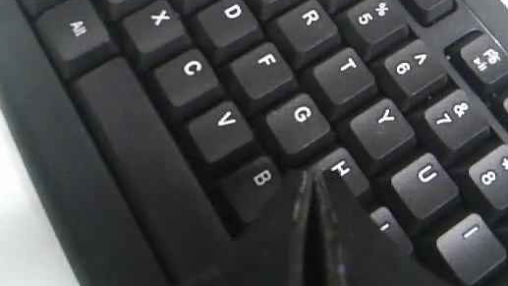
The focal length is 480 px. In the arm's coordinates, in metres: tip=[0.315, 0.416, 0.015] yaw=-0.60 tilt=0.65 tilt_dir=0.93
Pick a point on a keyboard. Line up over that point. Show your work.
Keyboard: pixel (370, 65)
Going straight down, the gripper lands at: (311, 231)
Gap right in the picture: about 0.017 m
Gap up in the picture: about 0.048 m
Picture right, in the arm's axes = (cos(yaw), sin(yaw)) = (cos(-0.60), sin(-0.60)) = (0.825, -0.565)
Picture up, in the arm's axes = (-sin(yaw), cos(yaw)) = (0.565, 0.825)
Move = gap right * picture right + gap up * picture up = 0.017 * (0.825, -0.565) + 0.048 * (0.565, 0.825) = (0.041, 0.030) m
Target = tip + move = (0.315, 0.416) + (0.041, 0.030) = (0.356, 0.446) m
Distance to move = sqrt(0.041^2 + 0.030^2) = 0.051 m
Lined up before the move (within 0.02 m)? 0.051 >= 0.02, so no
